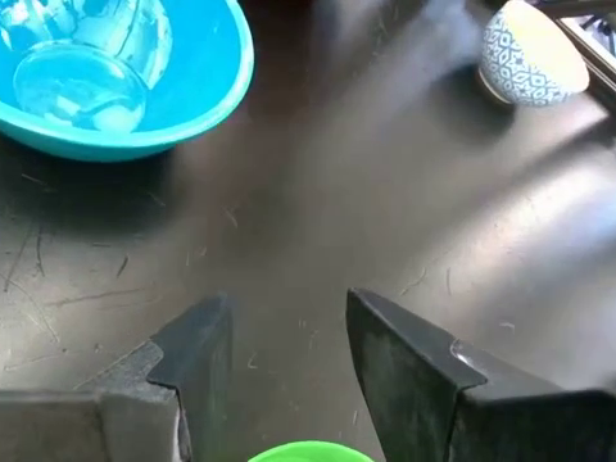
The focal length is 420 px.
in-hand camera vertical offset from the gripper axis to the glossy round blue bowl at pixel [68, 63] = Up: 0.067 m
the glossy round blue bowl at pixel [68, 63] left or right of hand = Left
remaining stroke from the fingertips to the glossy round blue bowl at pixel [68, 63] = 0.158 m
